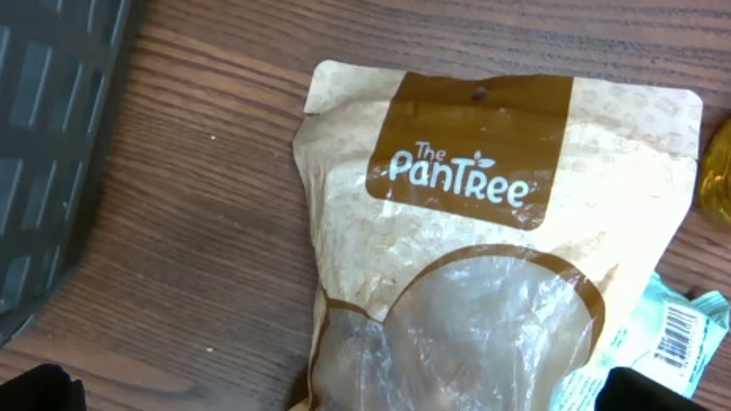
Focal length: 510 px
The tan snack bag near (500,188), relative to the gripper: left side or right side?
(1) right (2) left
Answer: 1
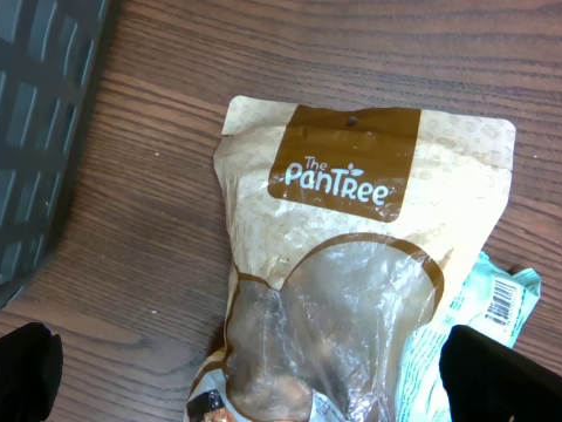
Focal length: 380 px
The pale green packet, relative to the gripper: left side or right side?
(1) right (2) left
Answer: 1
